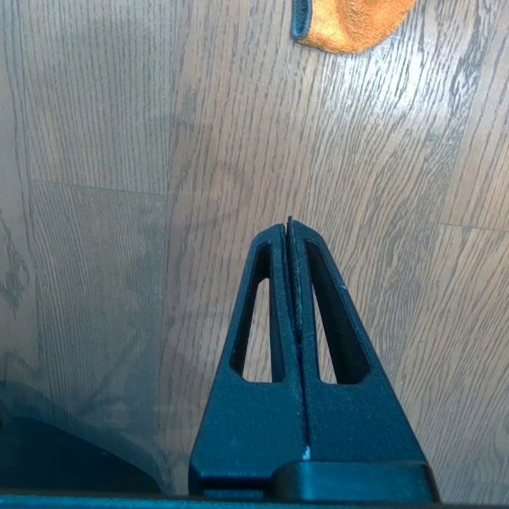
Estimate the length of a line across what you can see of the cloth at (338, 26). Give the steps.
True span ~ 8.3 cm
Endpoints: (292, 26), (398, 26)
Apparent span = 398 - 292 = 106 px
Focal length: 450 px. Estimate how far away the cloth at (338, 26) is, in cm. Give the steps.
Distance = focal length * true span / apparent span = 450 * 8.3 / 106 = 35.2 cm
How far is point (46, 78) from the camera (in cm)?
38.7
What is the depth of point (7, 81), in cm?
38.8
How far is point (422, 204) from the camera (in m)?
0.423
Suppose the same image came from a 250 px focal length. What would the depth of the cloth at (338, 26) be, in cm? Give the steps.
Distance = focal length * true span / apparent span = 250 * 8.3 / 106 = 19.6 cm
